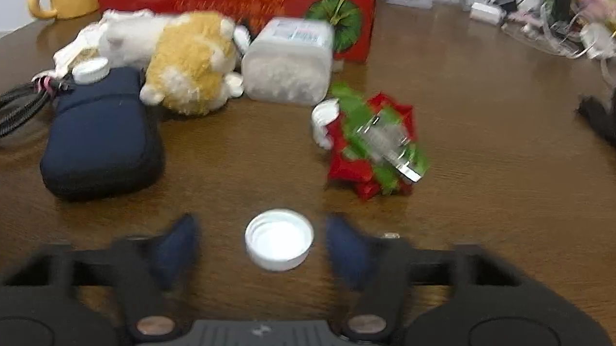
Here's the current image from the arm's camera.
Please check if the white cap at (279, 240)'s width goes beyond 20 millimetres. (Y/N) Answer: Y
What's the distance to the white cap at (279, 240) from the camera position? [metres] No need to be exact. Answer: Around 0.16 metres
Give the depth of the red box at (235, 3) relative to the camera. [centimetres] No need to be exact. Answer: Around 35 centimetres
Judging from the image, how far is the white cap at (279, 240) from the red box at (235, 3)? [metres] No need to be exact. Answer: Around 0.27 metres
